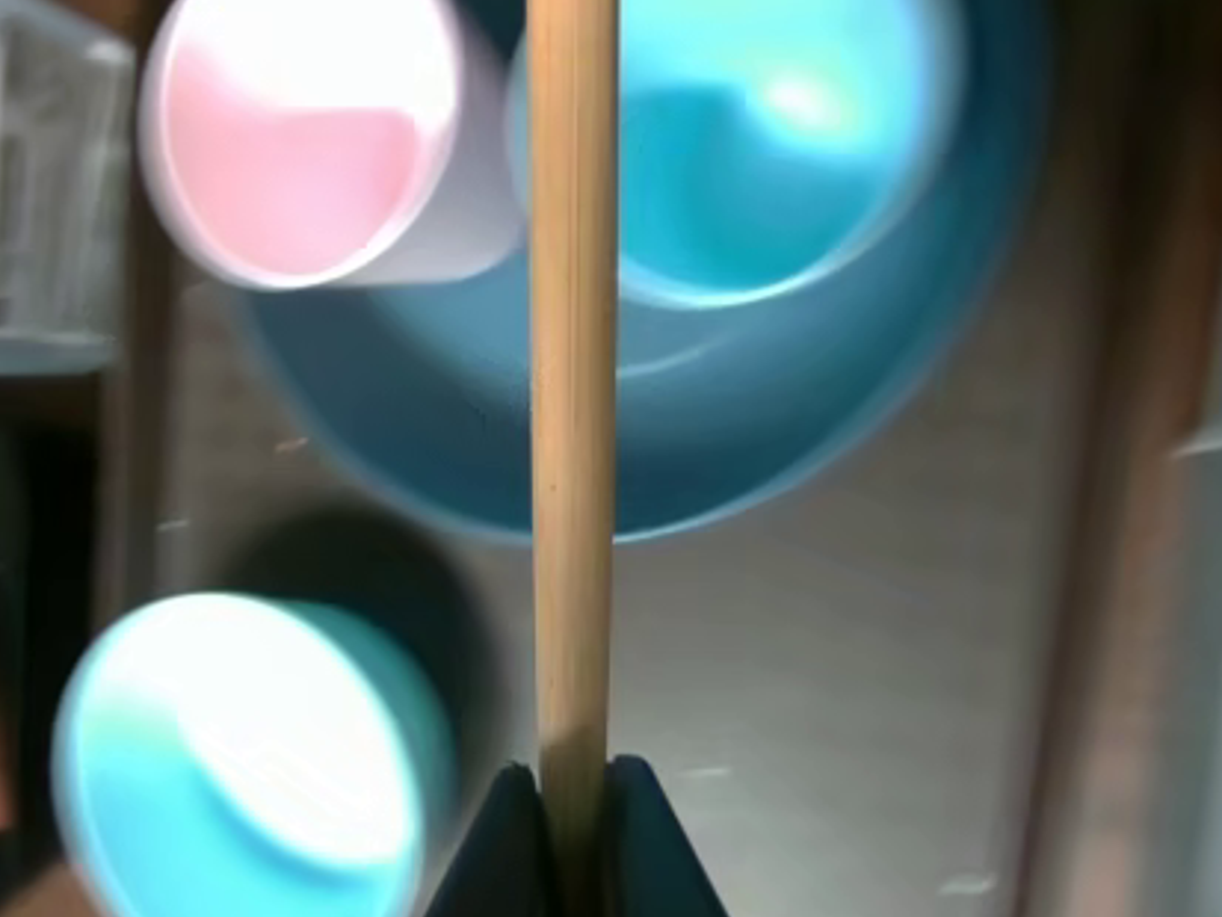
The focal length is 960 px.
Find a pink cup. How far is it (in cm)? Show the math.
Location: (323, 93)
Edges: (143, 127), (501, 127)
Span in the image = 501 - 143 = 358 px
Physical span ≈ 8.2 cm
Depth = focal length × physical span / span in the image = 960 × 8.2 / 358 = 22.0 cm
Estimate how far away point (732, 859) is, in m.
0.274
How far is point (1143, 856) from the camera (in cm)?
23.6
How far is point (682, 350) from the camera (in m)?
0.266
